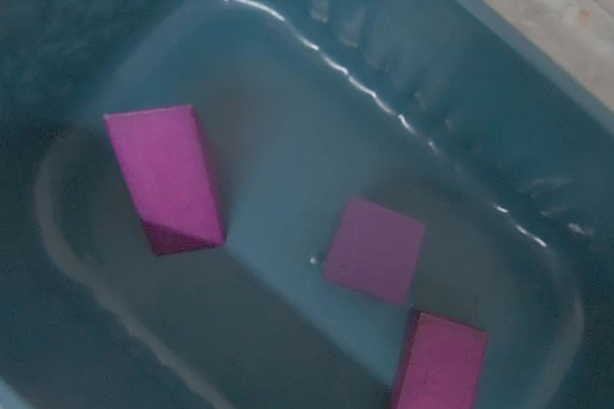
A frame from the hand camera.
If the robot picked up the wedge, which horizontal direction would it need to carry it to reach the bar? right
Locate the teal storage bin @ (x=0, y=32) first; is the wedge on its left or right side in the image? right
With the teal storage bin @ (x=0, y=32) as the reference, is the small block @ (x=374, y=248) to its left or right in the image? right
The bar remains still. In the picture, must the small block @ (x=374, y=248) travel down or up to get to it? down
Compared with 20 mm, is the small block @ (x=374, y=248) wider? yep
From what you can see on screen, is the teal storage bin @ (x=0, y=32) up or down from the bar? up
Down or up: in the picture, where is the wedge compared with the bar? up
Is the wedge narrow enough to go between the gripper's fingers at their full opening of 60 mm? yep
